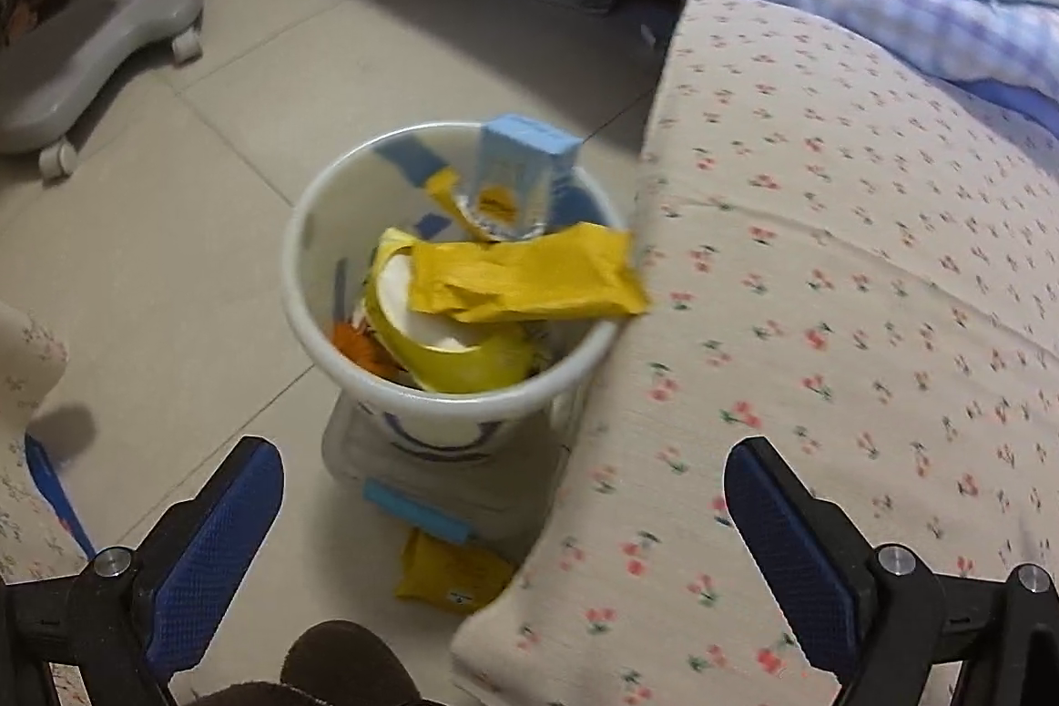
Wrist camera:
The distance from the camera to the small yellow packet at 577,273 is 11 in.
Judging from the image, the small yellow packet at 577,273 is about 4 in long.
